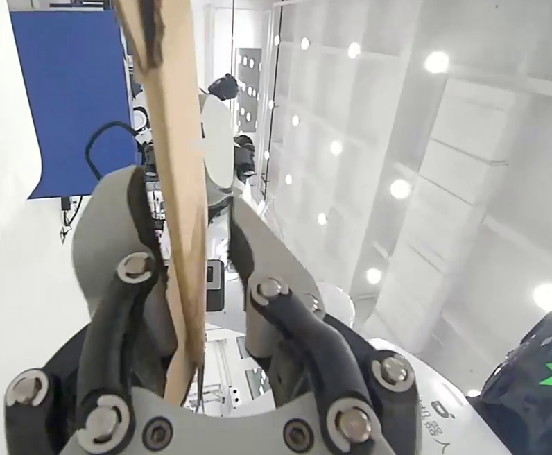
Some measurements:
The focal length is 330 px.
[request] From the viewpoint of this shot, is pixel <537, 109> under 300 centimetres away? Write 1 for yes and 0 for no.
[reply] 0
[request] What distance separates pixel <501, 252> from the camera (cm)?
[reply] Its depth is about 454.3 centimetres.
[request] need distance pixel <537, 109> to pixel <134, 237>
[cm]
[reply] That's roughly 511.4 centimetres.
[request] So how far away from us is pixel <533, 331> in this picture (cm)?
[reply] Depth: 51.5 centimetres.
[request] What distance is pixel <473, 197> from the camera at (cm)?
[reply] Somewhere near 465.6 centimetres.
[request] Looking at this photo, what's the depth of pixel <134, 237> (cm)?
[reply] Close to 10.2 centimetres.
